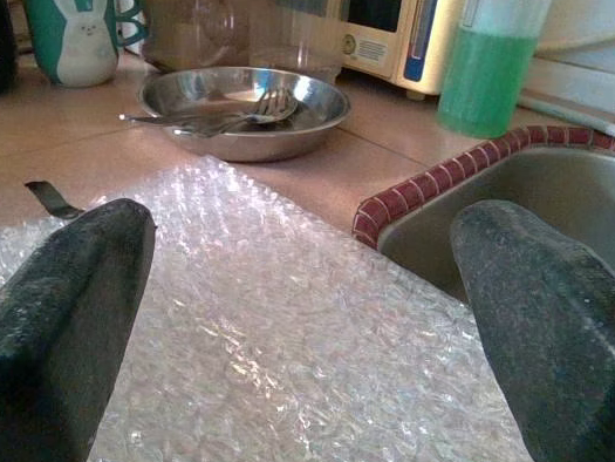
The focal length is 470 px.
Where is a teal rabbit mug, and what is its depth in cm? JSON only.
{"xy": [72, 17], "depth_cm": 41.7}
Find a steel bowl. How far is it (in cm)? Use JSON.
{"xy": [233, 88], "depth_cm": 42.9}
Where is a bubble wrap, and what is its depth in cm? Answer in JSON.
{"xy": [293, 360], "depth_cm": 16.0}
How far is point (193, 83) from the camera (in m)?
0.417
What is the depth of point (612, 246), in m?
0.418
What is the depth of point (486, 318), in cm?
8.5
